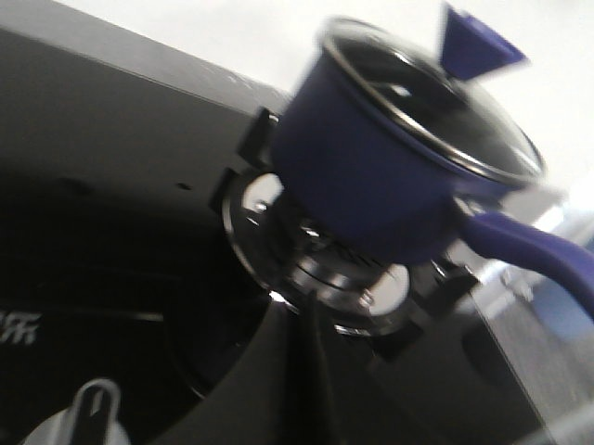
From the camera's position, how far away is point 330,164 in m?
0.264

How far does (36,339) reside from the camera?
0.228 m

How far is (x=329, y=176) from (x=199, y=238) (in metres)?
0.116

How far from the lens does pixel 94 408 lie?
179 mm

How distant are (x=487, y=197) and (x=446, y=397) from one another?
16.9cm

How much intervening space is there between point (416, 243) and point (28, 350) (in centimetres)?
21.1

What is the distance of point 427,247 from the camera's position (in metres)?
0.275

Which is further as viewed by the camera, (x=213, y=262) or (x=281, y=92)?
(x=281, y=92)

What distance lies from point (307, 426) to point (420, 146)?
0.179 metres

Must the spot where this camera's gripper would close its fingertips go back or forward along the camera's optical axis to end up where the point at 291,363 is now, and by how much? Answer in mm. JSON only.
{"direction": "back", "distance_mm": 24}

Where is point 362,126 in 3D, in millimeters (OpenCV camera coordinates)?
(35, -42, 245)

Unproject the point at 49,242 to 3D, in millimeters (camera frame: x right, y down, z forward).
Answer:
(-144, 22, 269)

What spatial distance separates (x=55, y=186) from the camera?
299mm

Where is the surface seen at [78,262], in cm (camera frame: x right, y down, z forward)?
(-12.8, 3.4, 26.9)

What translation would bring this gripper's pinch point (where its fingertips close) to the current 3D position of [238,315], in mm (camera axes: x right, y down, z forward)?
(-38, 40, 182)

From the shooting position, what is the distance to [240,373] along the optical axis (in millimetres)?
79

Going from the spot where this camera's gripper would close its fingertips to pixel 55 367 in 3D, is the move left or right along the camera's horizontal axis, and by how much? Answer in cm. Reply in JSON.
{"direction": "left", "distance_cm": 11.7}

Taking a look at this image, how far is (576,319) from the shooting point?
0.450 meters

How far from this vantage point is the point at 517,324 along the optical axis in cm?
45.8

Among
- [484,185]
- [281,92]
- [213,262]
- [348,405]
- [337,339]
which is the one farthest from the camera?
[281,92]

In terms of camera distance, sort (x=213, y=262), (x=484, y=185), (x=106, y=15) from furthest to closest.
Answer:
1. (x=106, y=15)
2. (x=213, y=262)
3. (x=484, y=185)

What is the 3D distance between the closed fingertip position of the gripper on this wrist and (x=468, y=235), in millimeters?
146

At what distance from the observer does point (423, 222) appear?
0.260 m

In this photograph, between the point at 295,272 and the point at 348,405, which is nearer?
the point at 348,405

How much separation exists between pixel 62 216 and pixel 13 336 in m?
0.084

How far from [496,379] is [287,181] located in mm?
248

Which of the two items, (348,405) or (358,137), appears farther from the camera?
(358,137)
